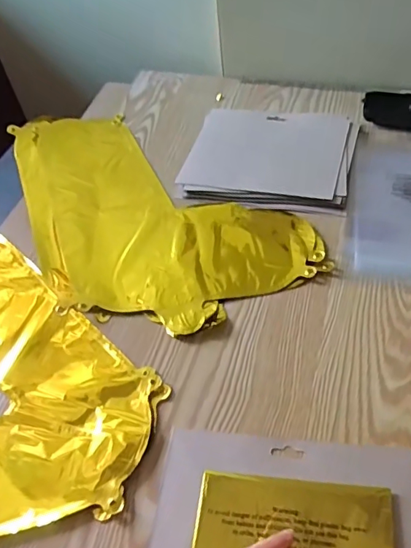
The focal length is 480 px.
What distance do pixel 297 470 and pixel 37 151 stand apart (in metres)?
0.56

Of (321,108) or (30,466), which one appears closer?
(30,466)

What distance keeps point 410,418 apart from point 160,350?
0.23 meters

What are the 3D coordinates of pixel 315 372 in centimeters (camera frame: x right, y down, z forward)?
(9.9, 8.9, 42.5)

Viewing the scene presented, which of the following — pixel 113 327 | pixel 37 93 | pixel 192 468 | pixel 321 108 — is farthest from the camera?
pixel 37 93

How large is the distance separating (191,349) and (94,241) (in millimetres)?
198

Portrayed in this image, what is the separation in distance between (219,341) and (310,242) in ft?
0.52

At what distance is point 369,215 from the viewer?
55.6 cm

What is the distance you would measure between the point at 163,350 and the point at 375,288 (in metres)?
0.22

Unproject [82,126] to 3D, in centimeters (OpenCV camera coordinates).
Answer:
(-18.1, -21.6, 74.1)

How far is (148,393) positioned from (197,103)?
494mm

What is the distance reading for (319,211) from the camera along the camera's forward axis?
567mm

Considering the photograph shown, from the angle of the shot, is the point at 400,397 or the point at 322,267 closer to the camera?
the point at 400,397

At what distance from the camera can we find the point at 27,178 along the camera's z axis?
2.154 feet

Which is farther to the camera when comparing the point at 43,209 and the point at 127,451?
the point at 43,209

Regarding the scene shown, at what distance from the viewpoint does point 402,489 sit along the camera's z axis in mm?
345

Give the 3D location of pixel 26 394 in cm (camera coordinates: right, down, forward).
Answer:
(-16.3, 11.0, 43.4)

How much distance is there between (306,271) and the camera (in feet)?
1.64

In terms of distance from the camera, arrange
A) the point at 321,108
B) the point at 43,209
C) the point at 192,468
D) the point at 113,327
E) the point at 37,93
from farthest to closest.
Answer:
the point at 37,93 > the point at 321,108 > the point at 43,209 > the point at 113,327 > the point at 192,468

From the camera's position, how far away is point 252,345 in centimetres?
45.4

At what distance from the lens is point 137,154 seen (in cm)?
68.8

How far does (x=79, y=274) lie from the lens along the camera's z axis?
532 millimetres

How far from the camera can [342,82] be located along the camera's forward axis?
2.565ft
